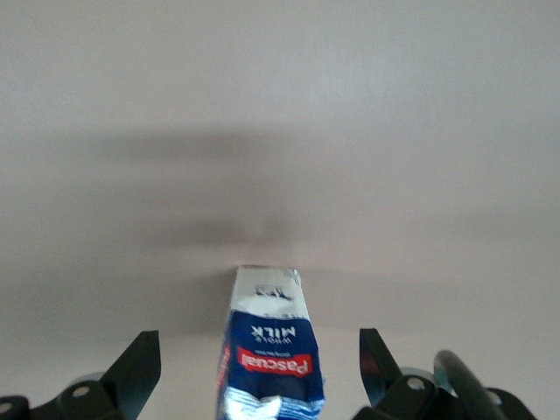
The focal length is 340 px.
Distance (pixel <402, 204>, the milk at <267, 351>)	8.8 in.
the milk at <267, 351> distance to camera	10.0 in.
estimated depth of pixel <365, 87>	13.6 in.
z offset pixel <402, 204> from pixel <143, 359>	9.9 in.
lens-to-pixel <39, 37> distance	12.7 in.
pixel <90, 269> camera range	15.6 in.
